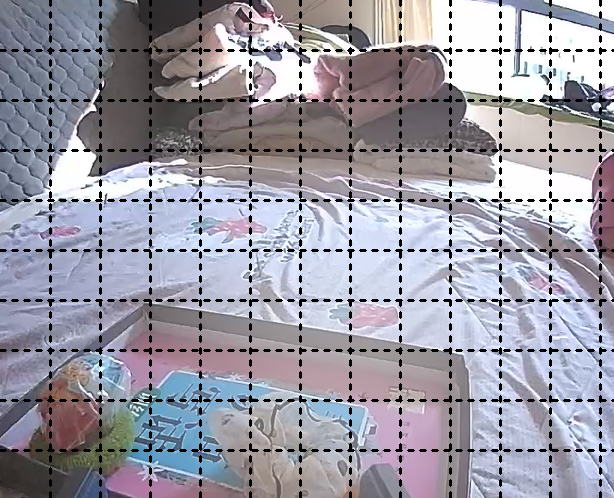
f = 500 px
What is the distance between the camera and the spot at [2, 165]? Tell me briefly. Approximately 91.2 cm.
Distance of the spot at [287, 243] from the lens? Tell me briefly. Looks like 68.3 cm.
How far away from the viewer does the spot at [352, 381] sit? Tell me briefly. Maybe 39.9 cm.
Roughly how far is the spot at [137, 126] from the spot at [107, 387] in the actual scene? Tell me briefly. About 123.4 cm, straight-line.
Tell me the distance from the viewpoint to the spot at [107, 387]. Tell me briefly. 28.9 cm, roughly.
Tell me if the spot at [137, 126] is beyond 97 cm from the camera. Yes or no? Yes
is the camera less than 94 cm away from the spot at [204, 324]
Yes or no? Yes
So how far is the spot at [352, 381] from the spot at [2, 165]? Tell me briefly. Just about 90.1 cm.
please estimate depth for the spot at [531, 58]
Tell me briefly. The spot at [531, 58] sits about 307.4 cm away.
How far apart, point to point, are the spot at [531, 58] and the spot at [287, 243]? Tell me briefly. Roughly 319.3 cm.
